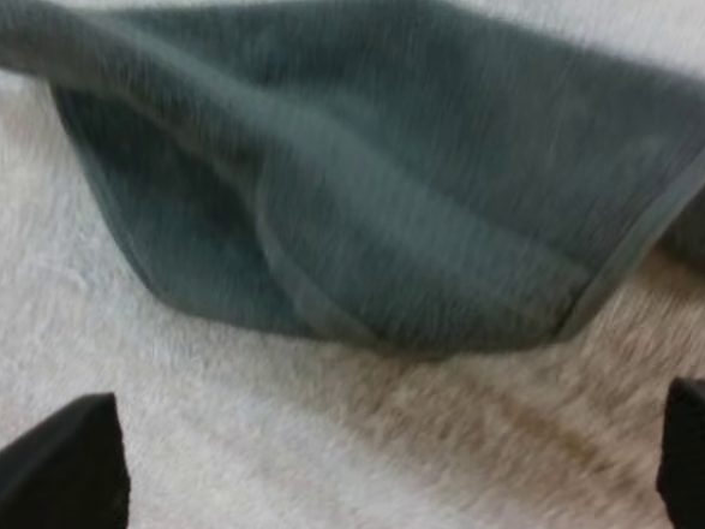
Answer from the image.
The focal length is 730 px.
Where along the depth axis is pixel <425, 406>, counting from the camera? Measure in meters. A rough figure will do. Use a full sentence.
From the viewpoint of this photo, pixel <425, 406> is 0.28 m away.
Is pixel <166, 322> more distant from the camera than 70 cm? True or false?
false
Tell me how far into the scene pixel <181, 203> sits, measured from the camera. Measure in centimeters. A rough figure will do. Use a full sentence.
Pixel <181, 203> sits 27 cm from the camera.
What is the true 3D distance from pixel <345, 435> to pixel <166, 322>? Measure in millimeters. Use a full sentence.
Pixel <166, 322> lies at a distance from pixel <345, 435> of about 84 mm.
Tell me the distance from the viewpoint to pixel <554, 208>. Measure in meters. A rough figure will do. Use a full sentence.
The estimated depth of pixel <554, 208> from the camera is 0.28 m.
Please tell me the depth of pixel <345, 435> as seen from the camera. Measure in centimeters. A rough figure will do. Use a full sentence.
The distance between the lens and pixel <345, 435> is 28 cm.
